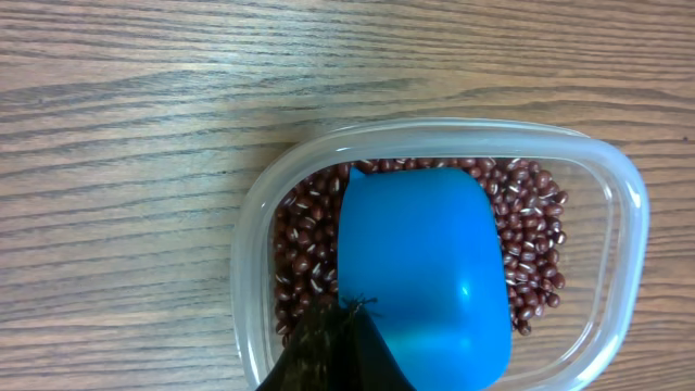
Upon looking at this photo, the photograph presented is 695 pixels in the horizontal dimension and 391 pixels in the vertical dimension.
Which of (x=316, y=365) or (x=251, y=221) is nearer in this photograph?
(x=316, y=365)

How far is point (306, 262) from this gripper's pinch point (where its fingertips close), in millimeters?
51

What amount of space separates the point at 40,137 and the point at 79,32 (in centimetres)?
4.9

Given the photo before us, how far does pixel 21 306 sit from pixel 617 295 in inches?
10.60

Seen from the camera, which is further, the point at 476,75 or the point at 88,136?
the point at 476,75

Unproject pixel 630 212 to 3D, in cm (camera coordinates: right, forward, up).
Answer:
(11.2, 13.7, -0.7)

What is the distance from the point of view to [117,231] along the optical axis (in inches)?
6.63

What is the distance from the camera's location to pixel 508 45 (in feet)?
0.615

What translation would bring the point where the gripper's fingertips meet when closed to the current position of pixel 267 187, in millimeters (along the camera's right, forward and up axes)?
(-24, 14, 37)

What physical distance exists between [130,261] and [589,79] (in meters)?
0.268

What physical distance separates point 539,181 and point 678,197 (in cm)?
15.7

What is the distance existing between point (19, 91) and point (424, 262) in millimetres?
180

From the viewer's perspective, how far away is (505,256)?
0.166m

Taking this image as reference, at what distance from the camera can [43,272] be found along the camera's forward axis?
16.5cm

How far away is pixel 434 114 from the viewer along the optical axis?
7.38 inches

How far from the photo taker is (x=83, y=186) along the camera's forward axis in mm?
161

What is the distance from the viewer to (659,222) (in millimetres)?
235

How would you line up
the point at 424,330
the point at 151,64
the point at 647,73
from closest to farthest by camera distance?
the point at 424,330, the point at 151,64, the point at 647,73

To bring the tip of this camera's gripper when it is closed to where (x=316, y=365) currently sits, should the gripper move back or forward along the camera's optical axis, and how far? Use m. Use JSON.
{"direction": "back", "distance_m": 0.033}

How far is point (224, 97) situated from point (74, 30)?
65 millimetres

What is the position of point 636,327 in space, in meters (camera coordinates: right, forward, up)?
(0.211, 0.251, -0.096)

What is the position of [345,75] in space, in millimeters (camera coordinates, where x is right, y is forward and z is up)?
(1, 174, 59)

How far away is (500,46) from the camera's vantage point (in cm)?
18.7

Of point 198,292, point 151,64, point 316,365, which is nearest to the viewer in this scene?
point 316,365

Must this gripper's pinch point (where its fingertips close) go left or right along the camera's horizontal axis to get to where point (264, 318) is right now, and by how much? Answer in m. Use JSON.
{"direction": "left", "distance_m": 0.027}

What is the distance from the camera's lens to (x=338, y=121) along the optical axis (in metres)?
0.178

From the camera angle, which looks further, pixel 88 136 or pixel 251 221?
pixel 88 136
